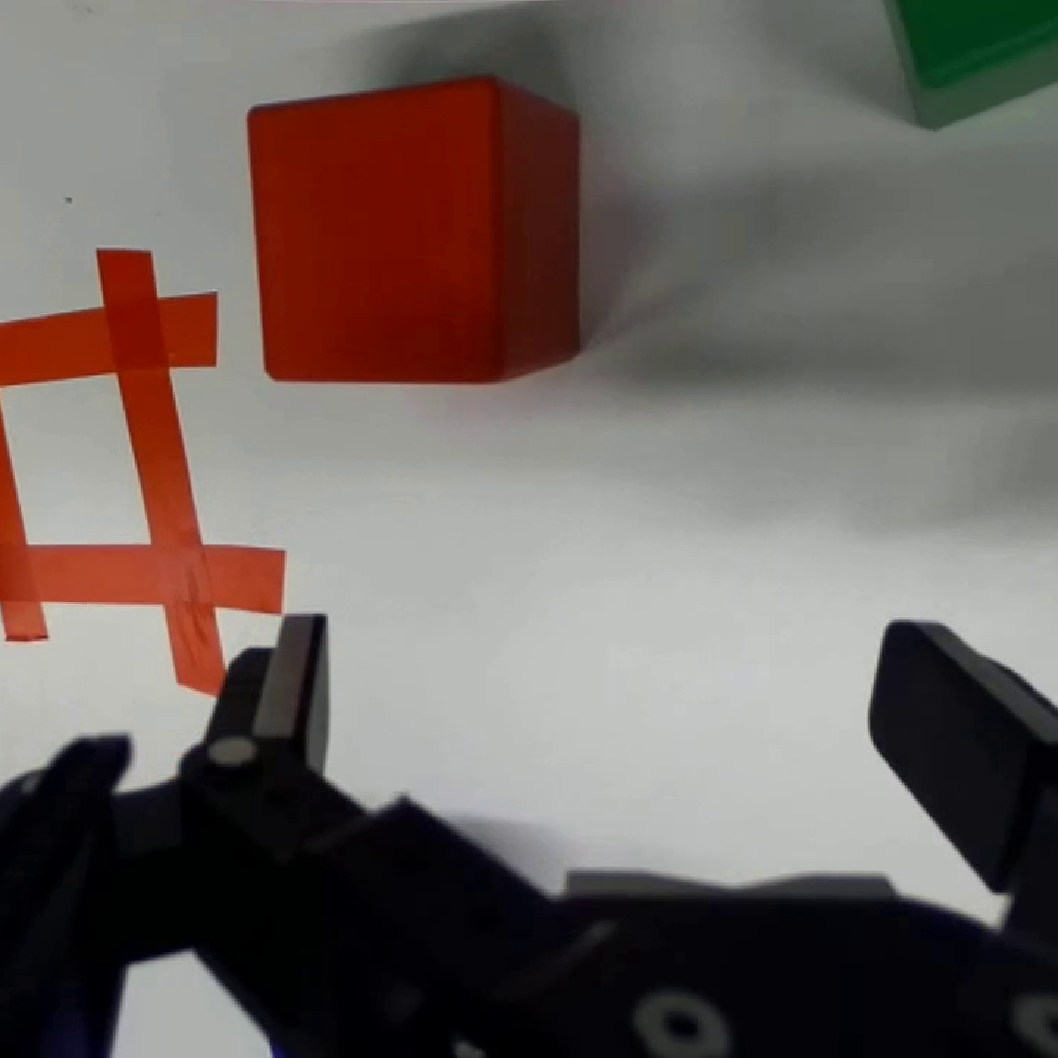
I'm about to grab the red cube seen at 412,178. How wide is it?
Roughly 2.5 in.

